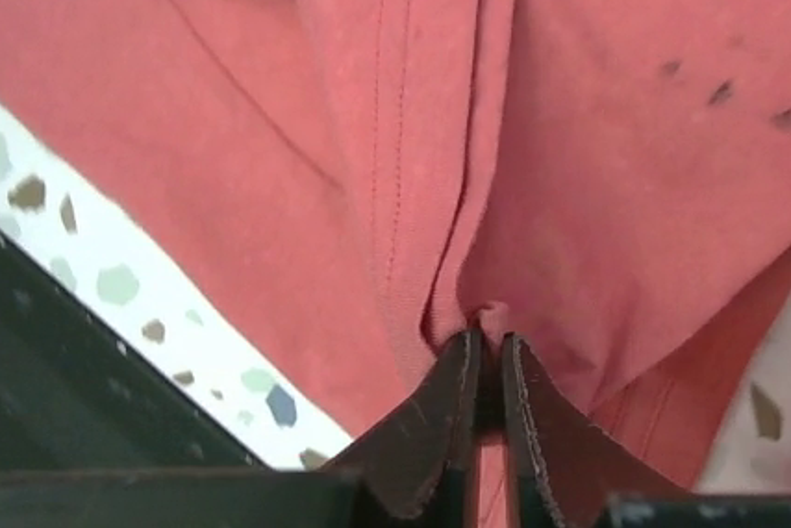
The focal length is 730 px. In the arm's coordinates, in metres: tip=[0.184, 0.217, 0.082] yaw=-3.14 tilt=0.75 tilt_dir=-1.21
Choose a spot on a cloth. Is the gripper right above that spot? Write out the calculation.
Cloth: at (554, 73)
Spot straight below the gripper: (546, 301)
Error right in the image ≈ -0.002 m
Error up in the image ≈ 0.059 m
Image right, in the arm's axes = (cos(yaw), sin(yaw)) = (cos(-3.14), sin(-3.14)) = (-1.000, -0.002)
Image up, in the arm's axes = (-sin(yaw), cos(yaw)) = (0.002, -1.000)
Move = error right × image right + error up × image up = -0.002 × (-1.000, -0.002) + 0.059 × (0.002, -1.000) = (0.002, -0.059) m
Target = tip + move = (0.184, 0.217) + (0.002, -0.059) = (0.186, 0.158) m
Distance to move = √(0.002² + (-0.059)²) = 0.059 m
Lined up (within 0.02 m)? 0.059 ≥ 0.02, so no
